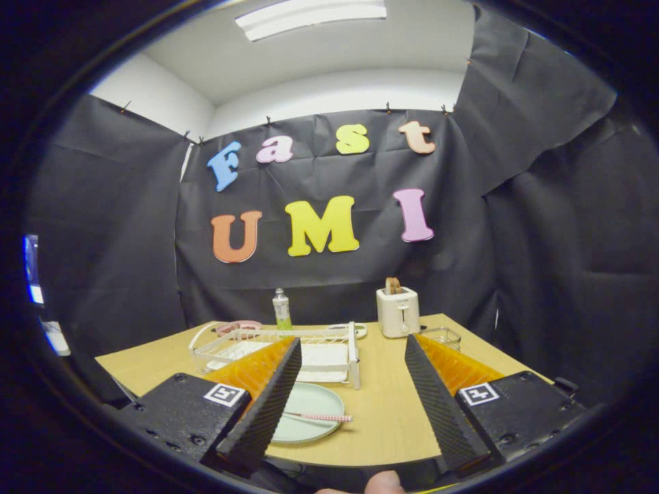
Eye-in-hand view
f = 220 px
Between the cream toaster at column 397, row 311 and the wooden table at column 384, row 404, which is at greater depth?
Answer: The cream toaster.
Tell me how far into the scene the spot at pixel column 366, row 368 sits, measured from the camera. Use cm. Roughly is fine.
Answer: About 44 cm.
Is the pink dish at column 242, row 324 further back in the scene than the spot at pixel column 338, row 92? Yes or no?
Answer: No.
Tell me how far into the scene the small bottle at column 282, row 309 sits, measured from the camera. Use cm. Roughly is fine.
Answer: About 77 cm.
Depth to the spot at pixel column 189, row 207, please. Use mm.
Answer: About 1132 mm.
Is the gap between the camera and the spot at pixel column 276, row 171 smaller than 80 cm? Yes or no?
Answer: No.
